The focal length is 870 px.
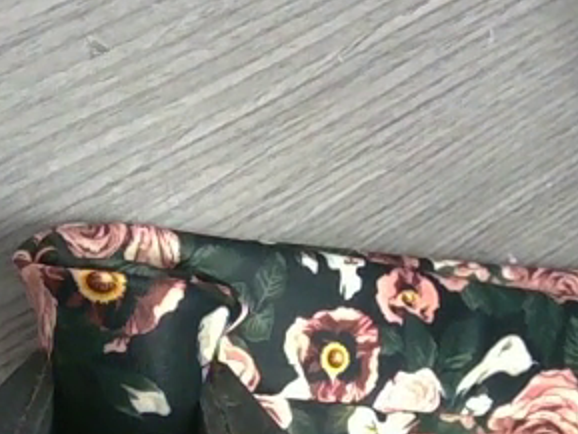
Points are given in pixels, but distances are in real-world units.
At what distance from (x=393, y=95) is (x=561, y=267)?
70mm

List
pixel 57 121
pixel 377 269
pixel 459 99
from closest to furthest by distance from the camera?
pixel 57 121 < pixel 377 269 < pixel 459 99

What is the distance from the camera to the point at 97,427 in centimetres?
11.7

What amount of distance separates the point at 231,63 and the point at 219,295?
72mm

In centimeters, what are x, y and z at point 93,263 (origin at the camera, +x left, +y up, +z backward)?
(3.1, -0.7, -13.1)

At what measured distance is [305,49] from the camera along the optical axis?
0.20 m

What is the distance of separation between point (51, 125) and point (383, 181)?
8.1cm

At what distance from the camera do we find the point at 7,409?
4.30 inches

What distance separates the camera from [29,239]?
6.27 inches

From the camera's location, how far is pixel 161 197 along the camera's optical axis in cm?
17.8

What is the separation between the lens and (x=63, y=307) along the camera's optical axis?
0.12 m

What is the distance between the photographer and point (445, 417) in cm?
20.9

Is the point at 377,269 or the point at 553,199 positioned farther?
the point at 553,199

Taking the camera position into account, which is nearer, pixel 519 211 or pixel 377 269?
pixel 377 269

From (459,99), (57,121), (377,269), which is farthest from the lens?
(459,99)

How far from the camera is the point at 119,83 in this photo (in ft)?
0.56

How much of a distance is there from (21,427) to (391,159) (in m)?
0.13

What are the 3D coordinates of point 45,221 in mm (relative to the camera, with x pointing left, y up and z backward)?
(48, -1, -164)

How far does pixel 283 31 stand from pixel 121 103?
42 millimetres

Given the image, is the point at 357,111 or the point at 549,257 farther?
the point at 549,257

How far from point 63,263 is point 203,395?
33 millimetres

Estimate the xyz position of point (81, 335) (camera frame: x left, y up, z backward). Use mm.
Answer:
(30, -17, -119)

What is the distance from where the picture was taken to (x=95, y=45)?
16.9 cm
